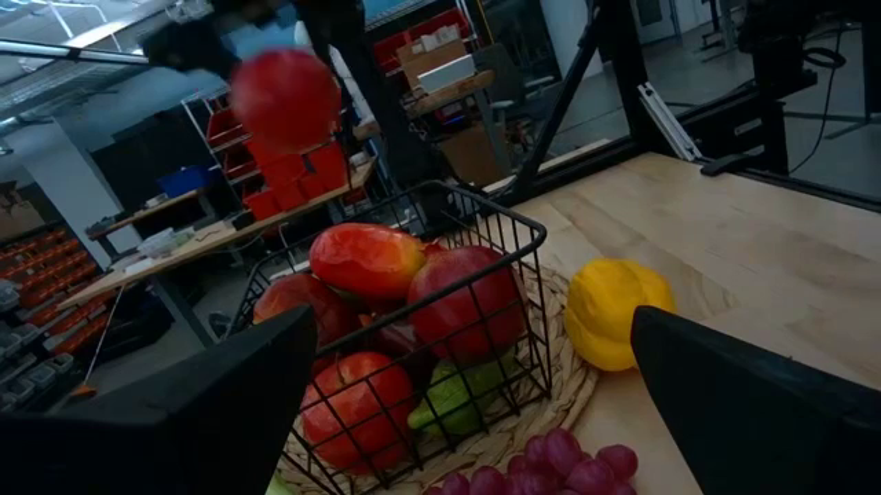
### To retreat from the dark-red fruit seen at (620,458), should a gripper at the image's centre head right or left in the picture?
left

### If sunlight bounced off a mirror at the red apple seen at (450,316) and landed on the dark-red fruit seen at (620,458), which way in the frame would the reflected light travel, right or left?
right

